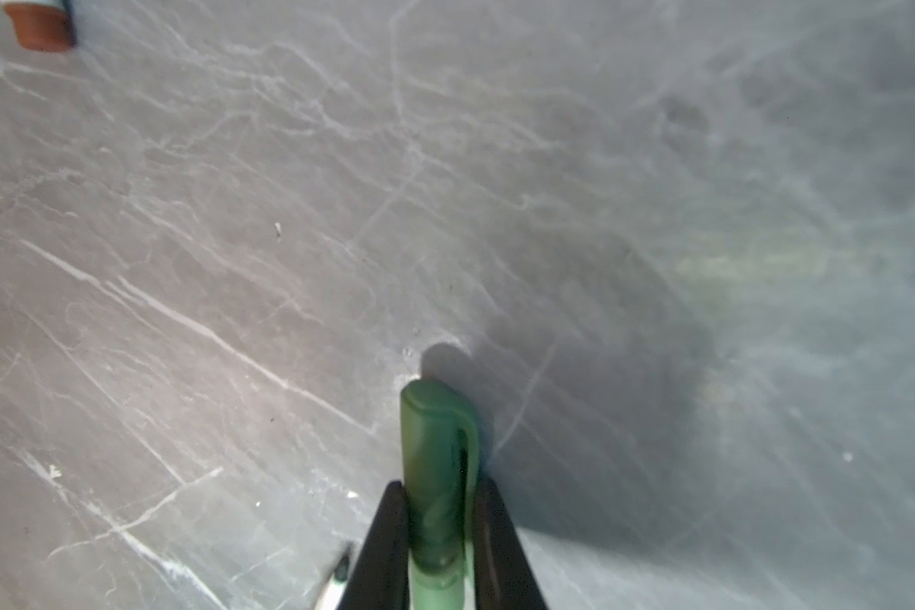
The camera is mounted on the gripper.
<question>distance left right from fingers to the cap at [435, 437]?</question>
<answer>left by 2 millimeters</answer>
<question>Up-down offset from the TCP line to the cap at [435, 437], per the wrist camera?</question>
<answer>up by 23 millimeters</answer>
